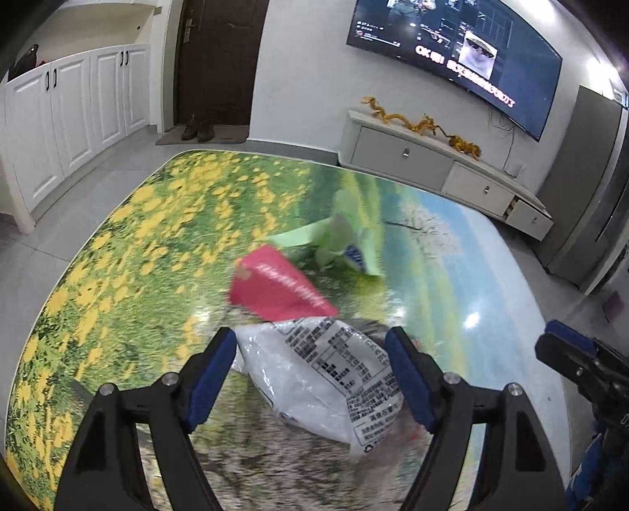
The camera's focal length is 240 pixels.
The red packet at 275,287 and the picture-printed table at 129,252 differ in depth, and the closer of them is the red packet.
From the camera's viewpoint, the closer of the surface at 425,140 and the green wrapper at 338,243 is the green wrapper at 338,243.
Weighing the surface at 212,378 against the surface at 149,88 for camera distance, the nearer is the surface at 212,378.
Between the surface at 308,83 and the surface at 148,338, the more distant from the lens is the surface at 308,83.
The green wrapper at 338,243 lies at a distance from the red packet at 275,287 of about 0.061 m.
